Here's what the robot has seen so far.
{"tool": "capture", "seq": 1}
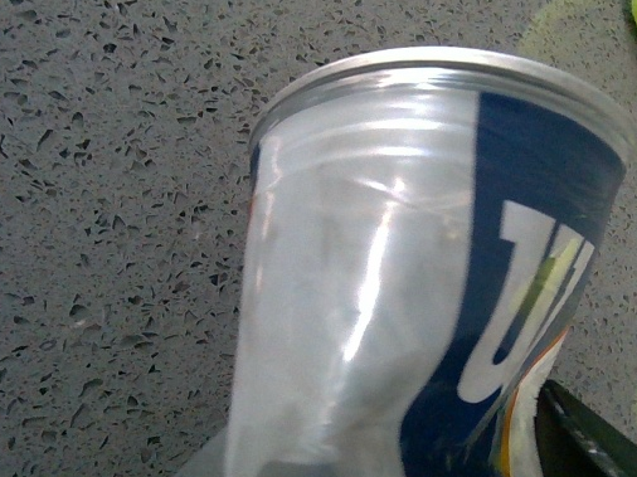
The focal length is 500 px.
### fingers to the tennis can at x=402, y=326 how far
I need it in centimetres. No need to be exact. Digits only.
3

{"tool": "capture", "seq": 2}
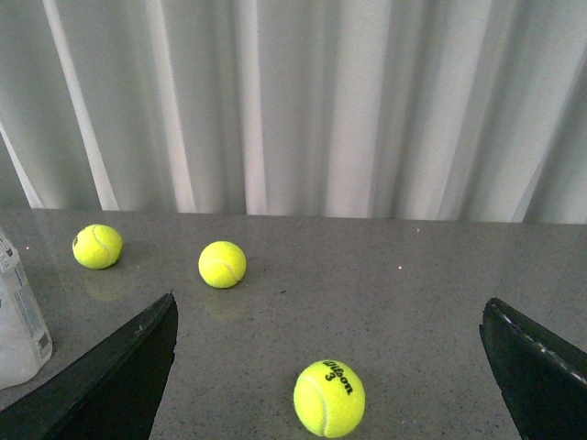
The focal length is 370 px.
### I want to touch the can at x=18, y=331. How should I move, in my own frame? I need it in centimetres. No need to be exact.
left: 29; down: 21; forward: 19

